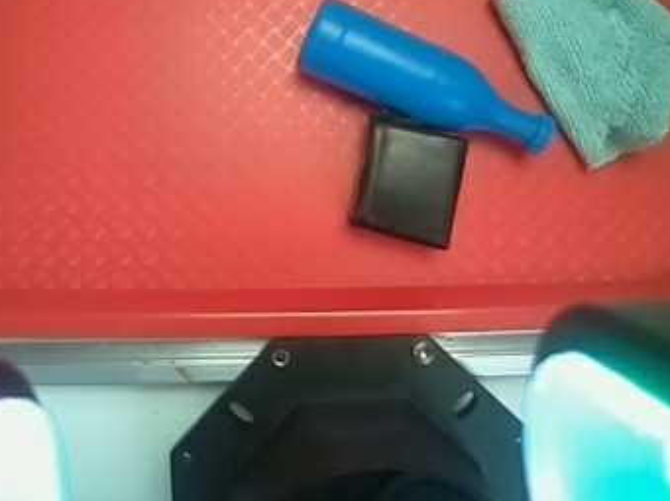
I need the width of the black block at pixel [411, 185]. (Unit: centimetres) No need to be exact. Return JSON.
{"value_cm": 4}
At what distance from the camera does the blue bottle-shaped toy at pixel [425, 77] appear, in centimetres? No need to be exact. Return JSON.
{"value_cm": 27}
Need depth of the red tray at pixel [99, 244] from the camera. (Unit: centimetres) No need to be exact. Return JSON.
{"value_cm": 28}
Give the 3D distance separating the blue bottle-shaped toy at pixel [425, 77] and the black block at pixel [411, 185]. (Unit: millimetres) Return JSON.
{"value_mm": 46}
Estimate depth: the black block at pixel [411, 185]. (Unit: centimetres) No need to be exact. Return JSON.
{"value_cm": 27}
